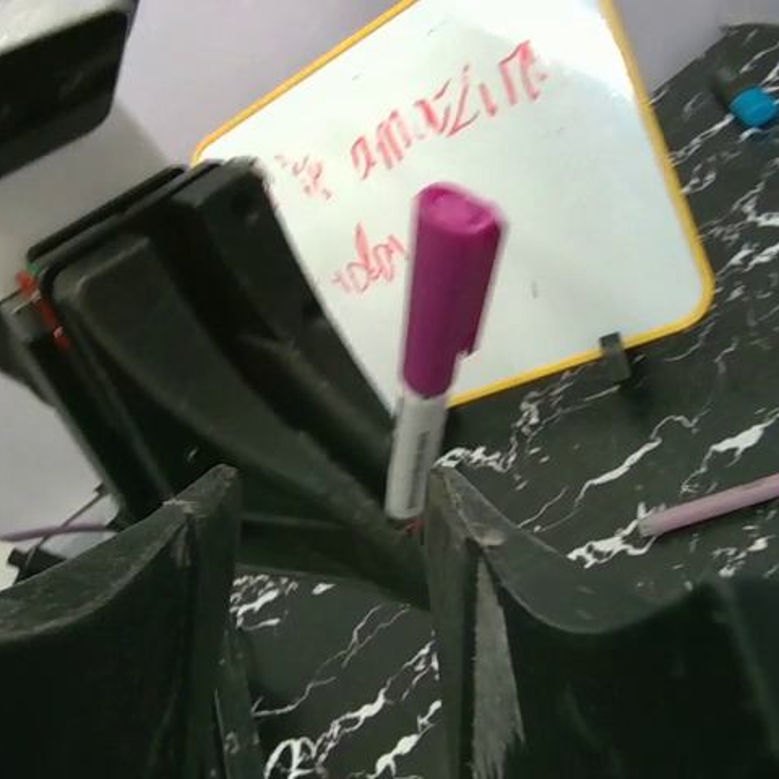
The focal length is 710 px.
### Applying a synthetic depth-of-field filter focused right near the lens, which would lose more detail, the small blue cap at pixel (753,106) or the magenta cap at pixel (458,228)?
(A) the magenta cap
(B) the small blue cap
B

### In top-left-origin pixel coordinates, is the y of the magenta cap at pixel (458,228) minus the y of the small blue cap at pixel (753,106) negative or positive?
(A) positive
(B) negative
A

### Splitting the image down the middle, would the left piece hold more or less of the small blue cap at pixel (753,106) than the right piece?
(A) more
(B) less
B

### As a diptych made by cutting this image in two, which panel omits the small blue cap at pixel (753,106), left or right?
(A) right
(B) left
B

